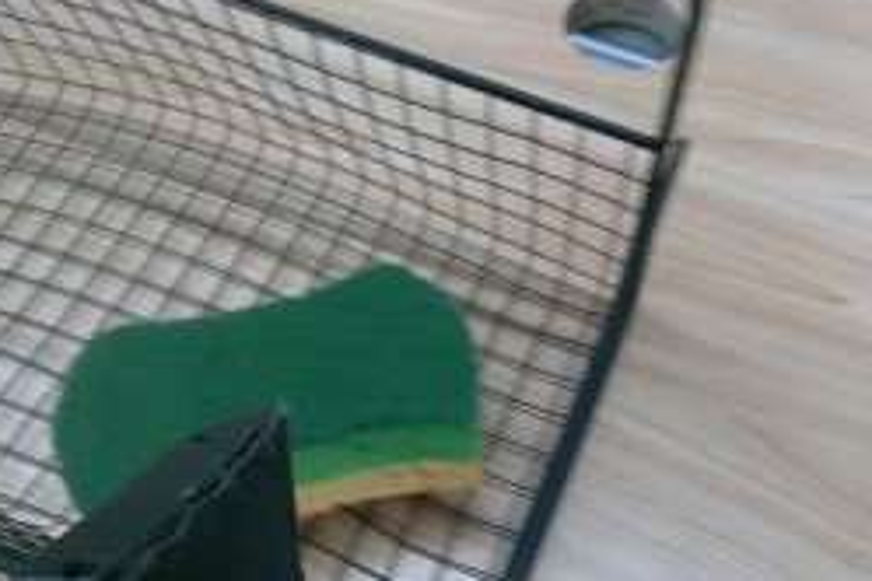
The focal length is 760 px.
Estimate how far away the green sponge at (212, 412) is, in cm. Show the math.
Actual size ~ 10.1 cm
Edges: (53, 440), (477, 367)
Size in pixels = sqrt((477 - 53)**2 + (440 - 367)**2) = 430 px
Distance = focal length * actual size / size in pixels = 760 * 10.1 / 430 = 17.9 cm
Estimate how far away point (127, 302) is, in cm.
24.1
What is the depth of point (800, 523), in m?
0.223
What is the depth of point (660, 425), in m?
0.234
